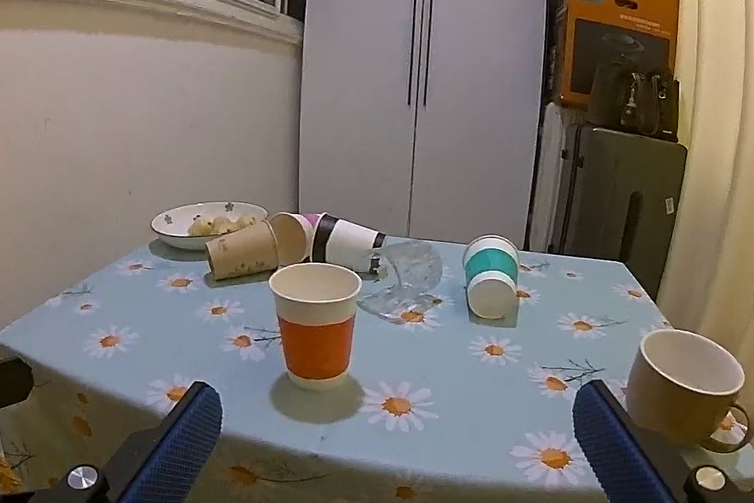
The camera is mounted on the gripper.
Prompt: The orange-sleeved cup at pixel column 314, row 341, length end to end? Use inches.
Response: About 4.3in

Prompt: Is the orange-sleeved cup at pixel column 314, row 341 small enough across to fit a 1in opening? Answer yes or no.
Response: No

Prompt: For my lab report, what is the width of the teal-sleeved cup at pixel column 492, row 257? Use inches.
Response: About 2.4in

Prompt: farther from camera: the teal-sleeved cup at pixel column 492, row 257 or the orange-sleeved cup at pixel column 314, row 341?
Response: The teal-sleeved cup

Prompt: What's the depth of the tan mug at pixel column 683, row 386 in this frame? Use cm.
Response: About 25.7cm

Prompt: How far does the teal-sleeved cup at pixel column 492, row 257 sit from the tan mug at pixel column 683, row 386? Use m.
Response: About 0.283m

